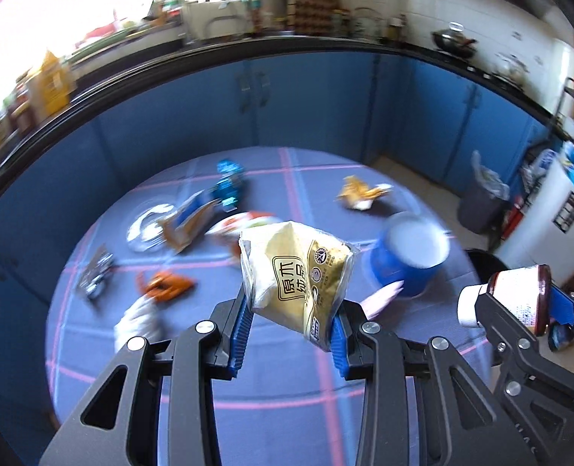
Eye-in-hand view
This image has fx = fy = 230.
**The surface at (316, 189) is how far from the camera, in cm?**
Approximately 32.5 cm

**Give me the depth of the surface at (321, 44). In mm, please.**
Approximately 562 mm

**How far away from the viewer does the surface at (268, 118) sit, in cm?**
Approximately 61.1 cm

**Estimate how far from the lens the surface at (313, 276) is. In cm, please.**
Approximately 9.1 cm

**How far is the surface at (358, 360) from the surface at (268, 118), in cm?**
Approximately 66.4 cm

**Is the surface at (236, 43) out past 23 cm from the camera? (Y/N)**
Y

